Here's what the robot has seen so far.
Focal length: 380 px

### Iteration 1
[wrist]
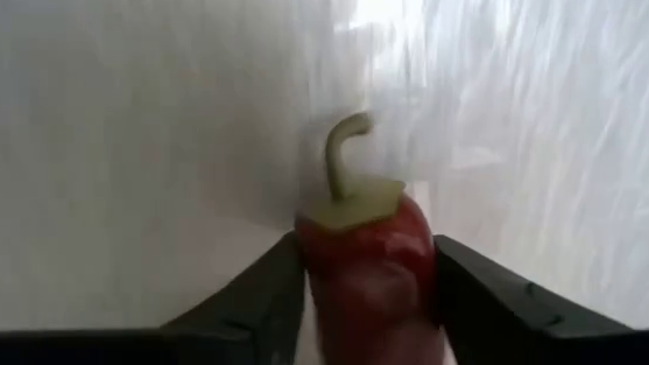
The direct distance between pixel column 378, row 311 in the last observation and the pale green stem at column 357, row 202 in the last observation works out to 0.028 m.
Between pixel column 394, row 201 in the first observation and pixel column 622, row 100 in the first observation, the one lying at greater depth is pixel column 622, row 100 in the first observation.

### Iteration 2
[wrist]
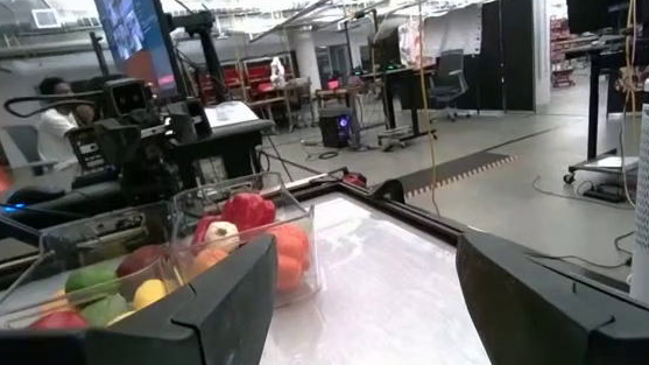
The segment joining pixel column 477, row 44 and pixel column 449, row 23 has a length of 0.599 m.
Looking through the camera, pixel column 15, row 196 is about 0.926 m away.
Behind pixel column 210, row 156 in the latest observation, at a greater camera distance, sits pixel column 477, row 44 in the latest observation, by 4.766 m.
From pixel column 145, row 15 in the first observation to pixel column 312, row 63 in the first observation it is 0.046 m.
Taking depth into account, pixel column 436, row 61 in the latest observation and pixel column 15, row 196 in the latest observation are 6.245 m apart.
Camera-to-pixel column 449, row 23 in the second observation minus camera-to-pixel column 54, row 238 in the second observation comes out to 5.456 m.
